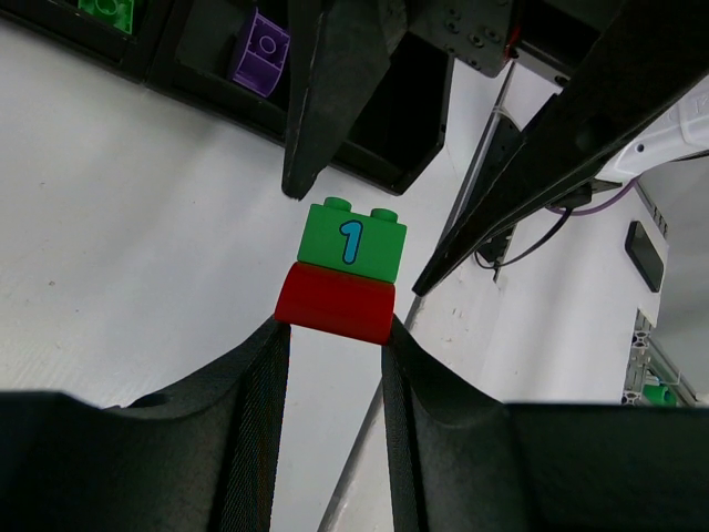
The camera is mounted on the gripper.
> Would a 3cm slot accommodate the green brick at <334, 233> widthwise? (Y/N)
Y.
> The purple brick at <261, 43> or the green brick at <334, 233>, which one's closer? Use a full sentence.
Checking the green brick at <334, 233> against the purple brick at <261, 43>, the one with less depth is the green brick.
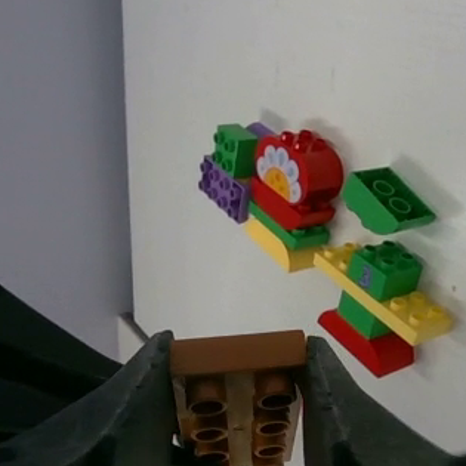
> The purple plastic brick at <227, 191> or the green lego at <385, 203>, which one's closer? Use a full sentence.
Checking the green lego at <385, 203> against the purple plastic brick at <227, 191>, the one with less depth is the green lego.
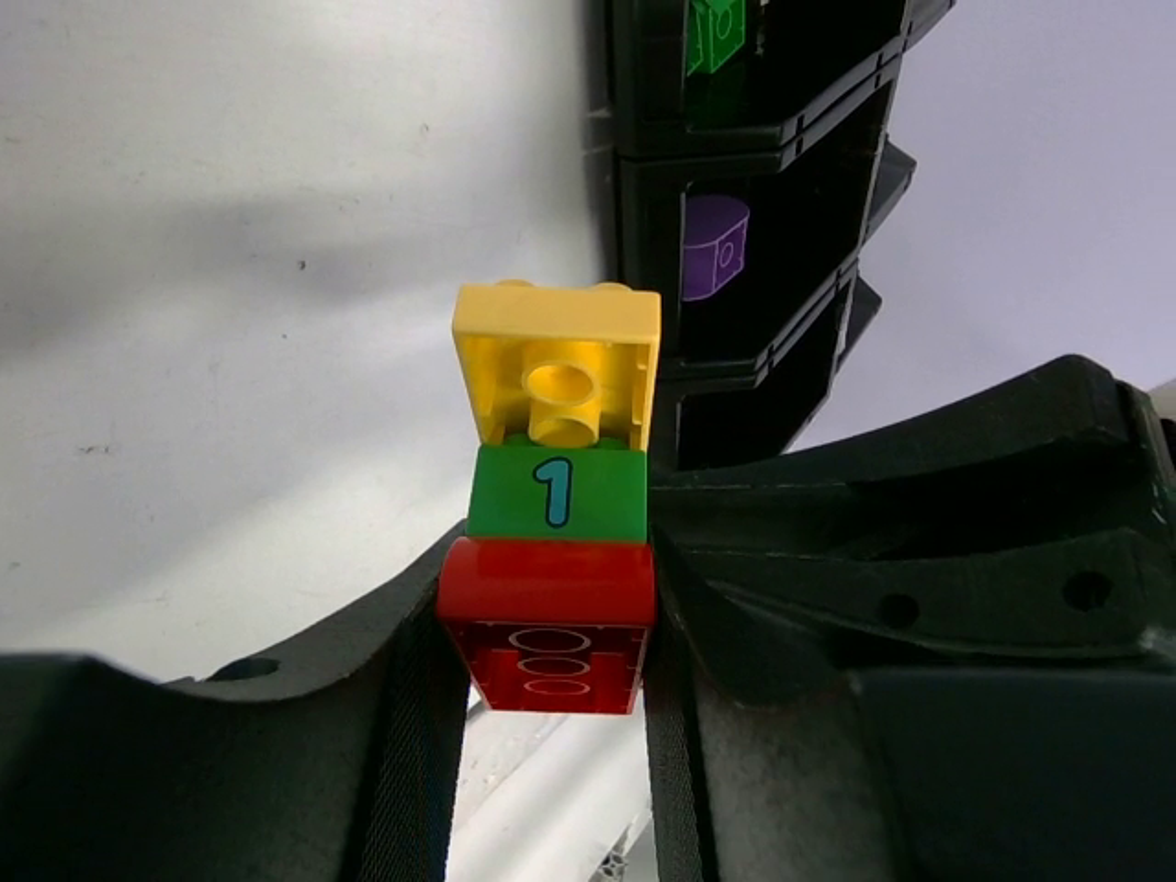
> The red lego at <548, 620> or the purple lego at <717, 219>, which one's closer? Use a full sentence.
Checking the purple lego at <717, 219> against the red lego at <548, 620>, the one with less depth is the red lego.
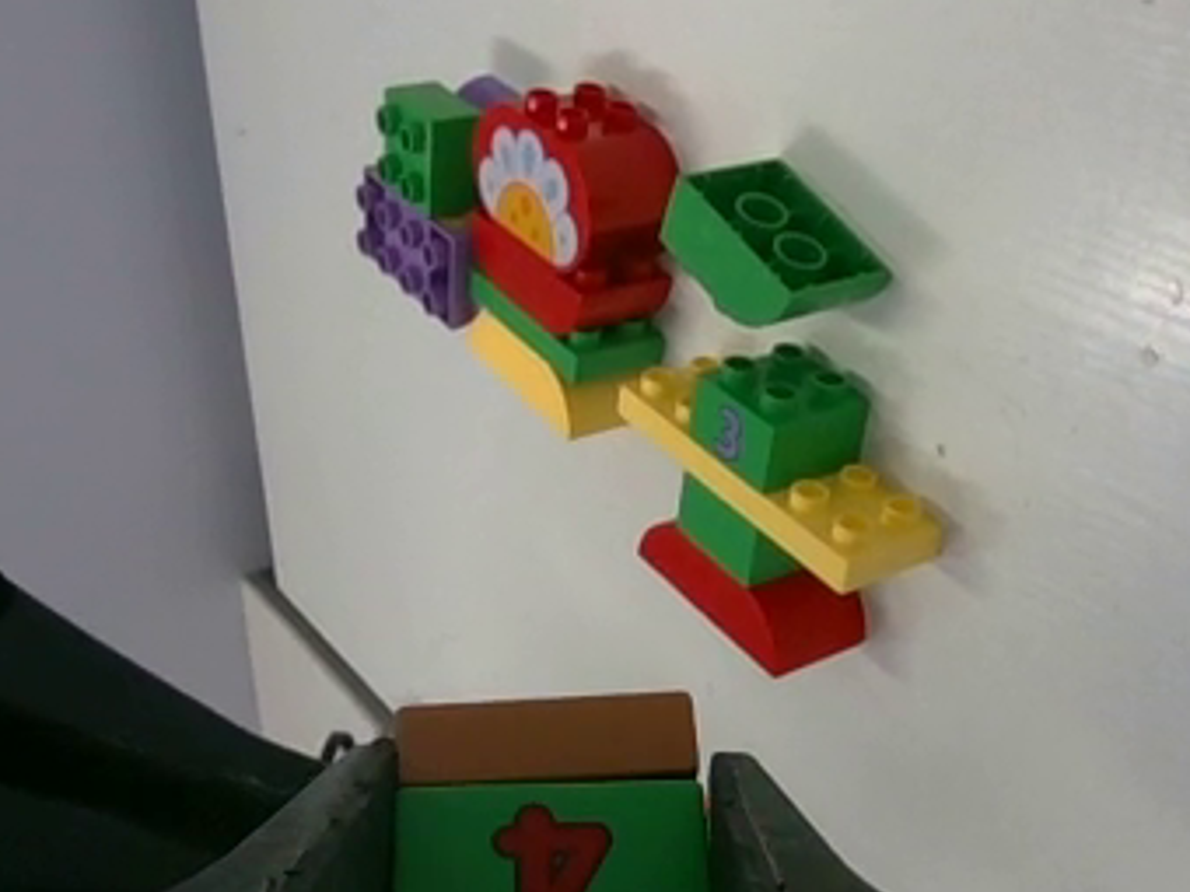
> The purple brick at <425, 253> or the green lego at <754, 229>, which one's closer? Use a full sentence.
Checking the green lego at <754, 229> against the purple brick at <425, 253>, the one with less depth is the green lego.
